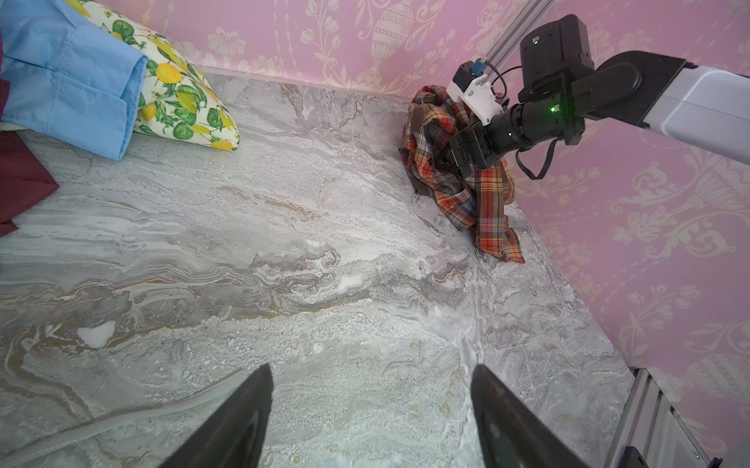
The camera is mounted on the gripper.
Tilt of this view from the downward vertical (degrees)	42
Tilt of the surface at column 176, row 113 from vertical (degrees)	24
